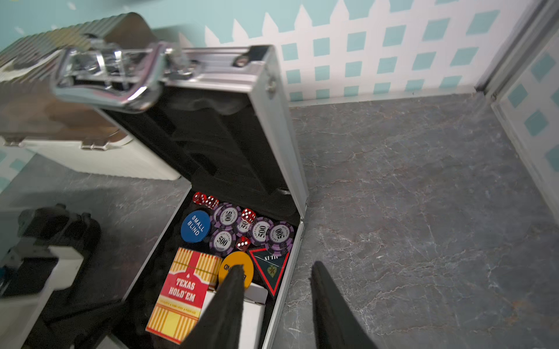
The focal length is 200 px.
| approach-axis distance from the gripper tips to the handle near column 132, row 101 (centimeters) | 4.3 |
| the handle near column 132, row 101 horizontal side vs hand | left |
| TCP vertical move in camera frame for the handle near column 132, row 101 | up |
